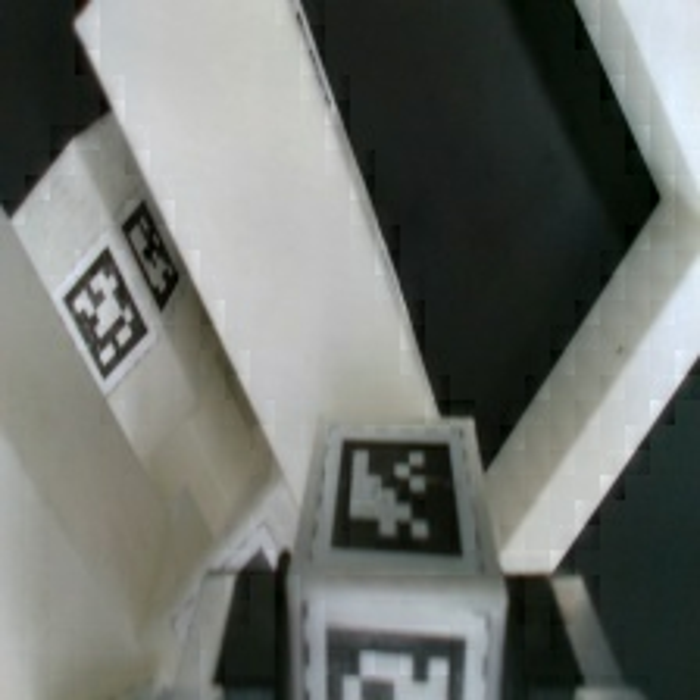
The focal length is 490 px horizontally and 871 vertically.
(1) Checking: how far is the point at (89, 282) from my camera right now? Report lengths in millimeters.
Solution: 157 mm
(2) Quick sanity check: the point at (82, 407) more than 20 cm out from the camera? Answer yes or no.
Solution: no
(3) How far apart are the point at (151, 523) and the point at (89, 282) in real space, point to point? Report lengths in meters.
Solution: 0.059 m
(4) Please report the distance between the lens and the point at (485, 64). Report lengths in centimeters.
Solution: 18.9 cm
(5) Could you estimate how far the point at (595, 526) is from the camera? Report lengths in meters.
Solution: 0.237 m
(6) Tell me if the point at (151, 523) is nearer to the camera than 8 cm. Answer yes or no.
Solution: no
